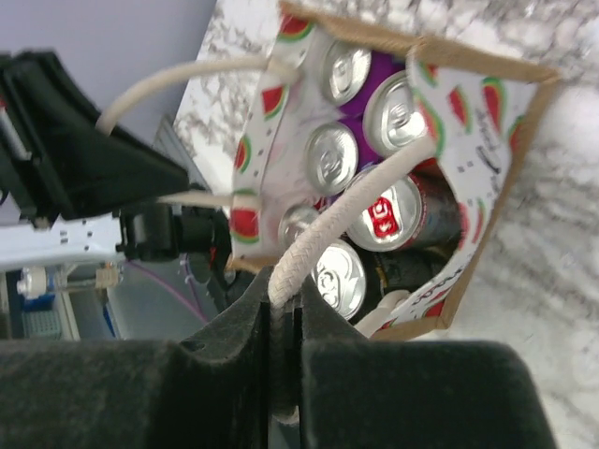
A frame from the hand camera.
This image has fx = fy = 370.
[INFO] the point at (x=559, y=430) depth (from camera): 11 in
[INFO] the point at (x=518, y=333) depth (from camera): 11 in
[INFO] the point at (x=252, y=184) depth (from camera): 11 in
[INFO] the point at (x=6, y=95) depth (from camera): 8 in
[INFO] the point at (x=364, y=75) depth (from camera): 10 in
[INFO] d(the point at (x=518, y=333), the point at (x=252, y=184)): 10 in
